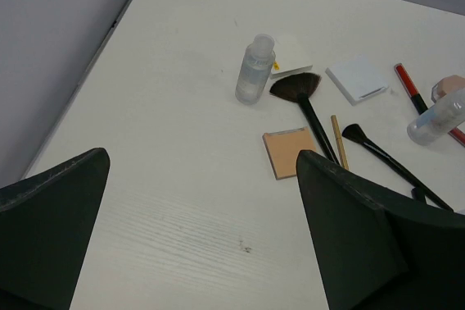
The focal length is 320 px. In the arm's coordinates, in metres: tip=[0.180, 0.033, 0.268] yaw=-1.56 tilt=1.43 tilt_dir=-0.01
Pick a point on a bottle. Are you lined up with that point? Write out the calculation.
Bottle: pixel (458, 105)
Where the gripper would land if lowered straight down: (189, 250)
Error right in the image ≈ 0.333 m
Error up in the image ≈ 0.160 m
Image right, in the arm's axes = (cos(yaw), sin(yaw)) = (cos(-1.56), sin(-1.56)) = (0.011, -1.000)
Image up, in the arm's axes = (-sin(yaw), cos(yaw)) = (1.000, 0.011)
Move = error right × image right + error up × image up = 0.333 × (0.011, -1.000) + 0.160 × (1.000, 0.011) = (0.164, -0.331) m
Target = tip + move = (0.180, 0.033) + (0.164, -0.331) = (0.344, -0.298) m
Distance to move = √(0.164² + (-0.331)²) = 0.369 m
Lined up (within 0.02 m)? 0.369 ≥ 0.02, so no
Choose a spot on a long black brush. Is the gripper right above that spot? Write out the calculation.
Long black brush: pixel (295, 88)
Where the gripper would land if lowered straight down: (189, 250)
Error right in the image ≈ 0.155 m
Error up in the image ≈ 0.236 m
Image right, in the arm's axes = (cos(yaw), sin(yaw)) = (cos(-1.56), sin(-1.56)) = (0.011, -1.000)
Image up, in the arm's axes = (-sin(yaw), cos(yaw)) = (1.000, 0.011)
Move = error right × image right + error up × image up = 0.155 × (0.011, -1.000) + 0.236 × (1.000, 0.011) = (0.238, -0.152) m
Target = tip + move = (0.180, 0.033) + (0.238, -0.152) = (0.418, -0.119) m
Distance to move = √(0.238² + (-0.152)²) = 0.282 m
Lined up (within 0.02 m)? 0.282 ≥ 0.02, so no
